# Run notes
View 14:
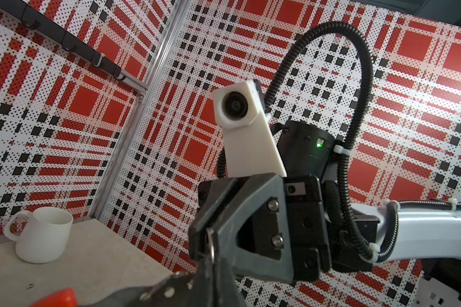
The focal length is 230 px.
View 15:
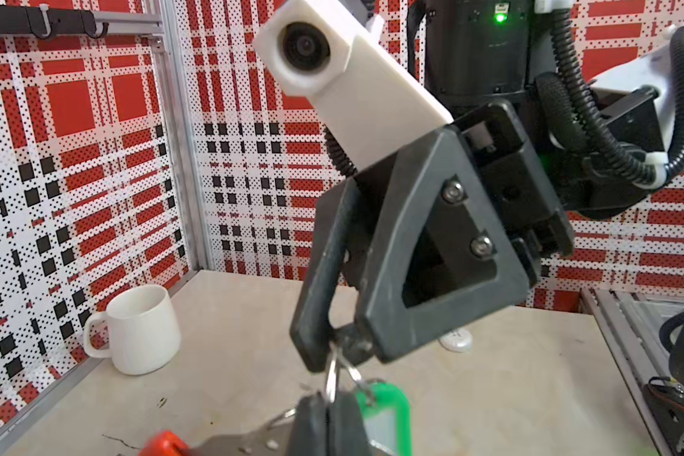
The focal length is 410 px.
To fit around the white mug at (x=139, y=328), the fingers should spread 142 millimetres.
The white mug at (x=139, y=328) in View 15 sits 555 millimetres from the camera.
